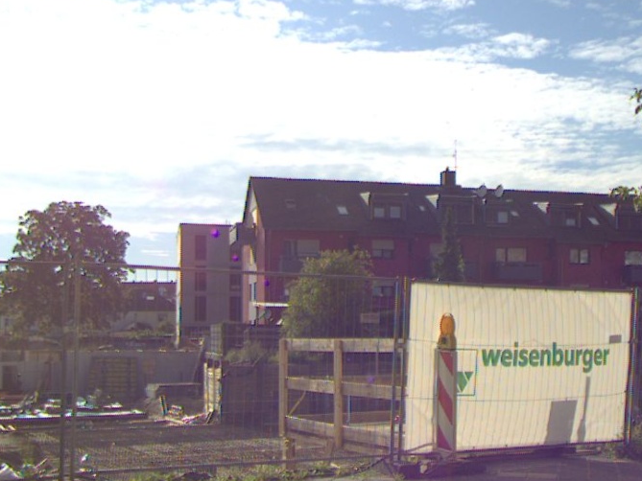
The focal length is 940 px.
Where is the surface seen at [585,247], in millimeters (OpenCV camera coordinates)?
(20807, 602, 74408)

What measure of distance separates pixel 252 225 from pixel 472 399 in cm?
6224

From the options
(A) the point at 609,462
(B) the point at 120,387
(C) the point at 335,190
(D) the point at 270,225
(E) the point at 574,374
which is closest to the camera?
(A) the point at 609,462

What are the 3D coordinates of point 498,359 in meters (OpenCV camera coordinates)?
(1.97, 1.27, 10.36)

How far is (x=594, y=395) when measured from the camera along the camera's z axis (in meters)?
11.2

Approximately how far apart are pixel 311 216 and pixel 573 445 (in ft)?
191

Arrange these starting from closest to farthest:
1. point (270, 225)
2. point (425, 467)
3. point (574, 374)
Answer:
point (425, 467), point (574, 374), point (270, 225)

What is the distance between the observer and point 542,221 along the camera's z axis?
245ft

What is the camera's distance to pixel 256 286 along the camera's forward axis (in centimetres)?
7009

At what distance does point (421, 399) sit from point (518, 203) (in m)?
68.9

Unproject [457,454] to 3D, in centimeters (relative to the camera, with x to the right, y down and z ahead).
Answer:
(152, 229, 1034)

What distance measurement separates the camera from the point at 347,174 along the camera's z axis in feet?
250

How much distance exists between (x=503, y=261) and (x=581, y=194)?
12.6 m

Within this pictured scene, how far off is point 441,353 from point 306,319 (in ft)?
136

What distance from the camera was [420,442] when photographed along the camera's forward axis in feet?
32.6

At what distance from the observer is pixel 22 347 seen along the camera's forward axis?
65.8 metres

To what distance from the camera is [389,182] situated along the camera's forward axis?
76.2 m

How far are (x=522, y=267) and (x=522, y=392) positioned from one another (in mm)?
63257

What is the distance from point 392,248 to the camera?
69.7 m

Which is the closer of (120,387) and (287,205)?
(120,387)

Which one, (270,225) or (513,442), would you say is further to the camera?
(270,225)

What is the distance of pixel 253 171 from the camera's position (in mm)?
74362

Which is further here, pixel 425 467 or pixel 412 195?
pixel 412 195
